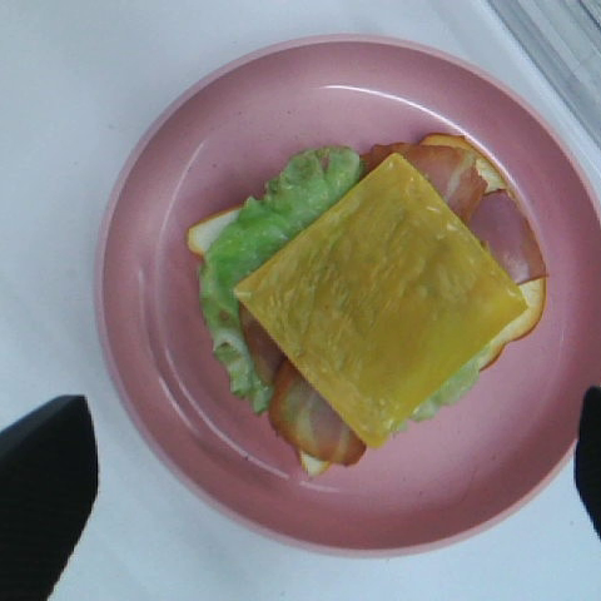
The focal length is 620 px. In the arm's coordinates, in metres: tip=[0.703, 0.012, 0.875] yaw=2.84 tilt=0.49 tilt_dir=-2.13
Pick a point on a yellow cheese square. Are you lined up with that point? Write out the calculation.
Yellow cheese square: at (385, 294)
Going straight down, the gripper lands at: (289, 388)
Error right in the picture ~ 0.034 m
Error up in the picture ~ 0.035 m
Picture right, in the arm's axes = (cos(yaw), sin(yaw)) = (cos(2.84), sin(2.84)) = (-0.955, 0.297)
Picture up, in the arm's axes = (-sin(yaw), cos(yaw)) = (-0.297, -0.955)
Move = error right * picture right + error up * picture up = 0.034 * (-0.955, 0.297) + 0.035 * (-0.297, -0.955) = (-0.043, -0.023) m
New position = tip + move = (0.703, 0.012) + (-0.043, -0.023) = (0.660, -0.011) m
Length of the move = sqrt((-0.043)**2 + (-0.023)**2) = 0.049 m
Lined up (within 0.02 m)? 0.049 >= 0.02, so no
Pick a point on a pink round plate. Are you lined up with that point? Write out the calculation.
Pink round plate: at (448, 476)
Going straight down, the gripper lands at: (289, 388)
Error right in the picture ~ 0.070 m
Error up in the picture ~ -0.038 m
Picture right, in the arm's axes = (cos(yaw), sin(yaw)) = (cos(2.84), sin(2.84)) = (-0.955, 0.297)
Picture up, in the arm's axes = (-sin(yaw), cos(yaw)) = (-0.297, -0.955)
Move = error right * picture right + error up * picture up = 0.070 * (-0.955, 0.297) + (-0.038) * (-0.297, -0.955) = (-0.056, 0.057) m
New position = tip + move = (0.703, 0.012) + (-0.056, 0.057) = (0.647, 0.069) m
Length of the move = sqrt((-0.056)**2 + 0.057**2) = 0.080 m
Lined up (within 0.02 m)? 0.080 >= 0.02, so no
